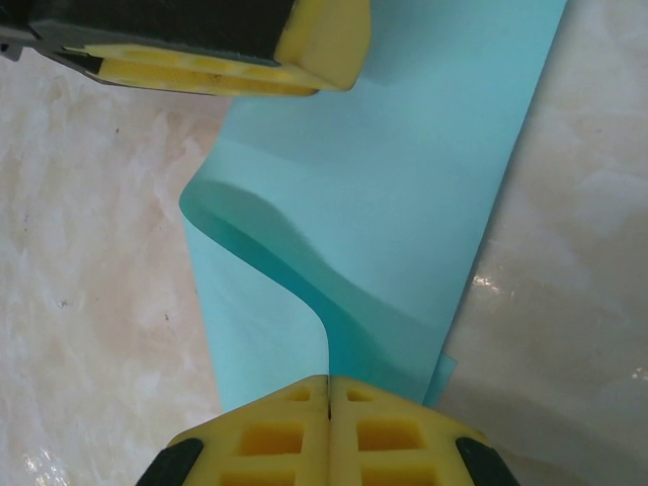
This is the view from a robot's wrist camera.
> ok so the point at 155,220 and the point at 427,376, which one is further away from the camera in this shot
The point at 155,220 is the farther one.
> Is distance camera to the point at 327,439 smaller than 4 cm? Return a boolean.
false
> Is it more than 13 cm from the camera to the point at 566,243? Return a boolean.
false
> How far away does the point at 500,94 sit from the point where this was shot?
9.6 cm or so.
